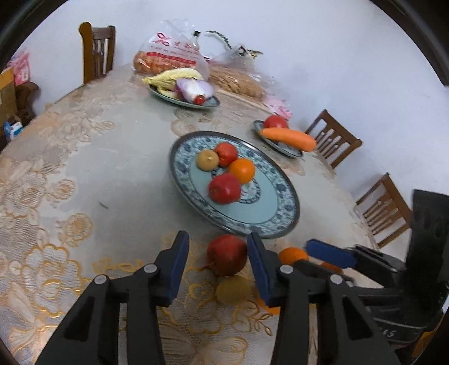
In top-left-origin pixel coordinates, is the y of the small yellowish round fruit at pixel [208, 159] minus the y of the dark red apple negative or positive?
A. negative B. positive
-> A.
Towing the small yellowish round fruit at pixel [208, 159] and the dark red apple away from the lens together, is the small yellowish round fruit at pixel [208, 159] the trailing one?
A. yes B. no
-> B.
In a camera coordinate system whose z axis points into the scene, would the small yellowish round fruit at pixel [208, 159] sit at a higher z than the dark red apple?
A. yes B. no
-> A.
